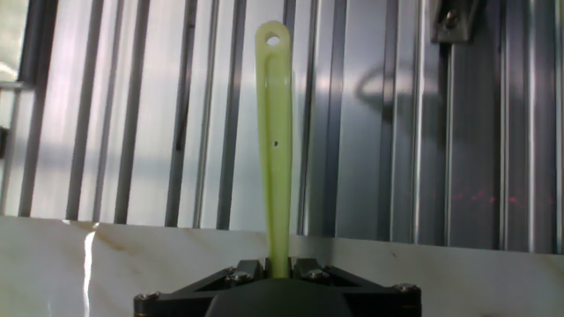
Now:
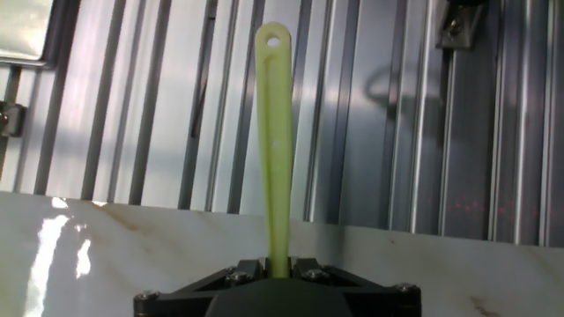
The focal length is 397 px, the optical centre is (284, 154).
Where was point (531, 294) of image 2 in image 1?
[546, 305]
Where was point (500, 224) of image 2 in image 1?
[509, 229]
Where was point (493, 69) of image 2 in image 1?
[495, 61]
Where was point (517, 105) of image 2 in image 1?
[525, 100]
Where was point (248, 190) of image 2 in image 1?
[238, 203]
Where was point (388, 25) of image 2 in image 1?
[379, 19]
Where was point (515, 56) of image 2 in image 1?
[519, 46]
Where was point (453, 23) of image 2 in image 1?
[448, 15]
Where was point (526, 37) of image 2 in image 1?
[531, 25]
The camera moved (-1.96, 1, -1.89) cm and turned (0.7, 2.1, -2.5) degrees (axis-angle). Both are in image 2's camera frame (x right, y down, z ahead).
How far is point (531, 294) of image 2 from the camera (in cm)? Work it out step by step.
Match in image 1: (546, 305)
Lens distortion: small
Corrected for the turn = (546, 305) rotated by (-0.7, -2.1, 2.5) degrees = (520, 318)
Disparity in y = 318 - 294 = 24 px
Pixels from centre = 318 - 154 = 164 px
Depth = (focal length * move down - pixels from centre * move ahead) / disparity = (397 * 1 - 164 * (-1.89)) / 24 = (397 - (-309.96)) / 24 = 706.96 / 24 = 29.5 cm
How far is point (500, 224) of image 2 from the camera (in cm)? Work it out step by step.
Match in image 1: (509, 229)
Lens distortion: small
Corrected for the turn = (509, 229) rotated by (-0.7, -2.1, 2.5) degrees = (487, 242)
Disparity in y = 242 - 224 = 18 px
Pixels from centre = 242 - 154 = 88 px
Depth = (focal length * move down - pixels from centre * move ahead) / disparity = (397 * 1 - 88 * (-1.89)) / 18 = (397 - (-166.32)) / 18 = 563.32 / 18 = 31.3 cm
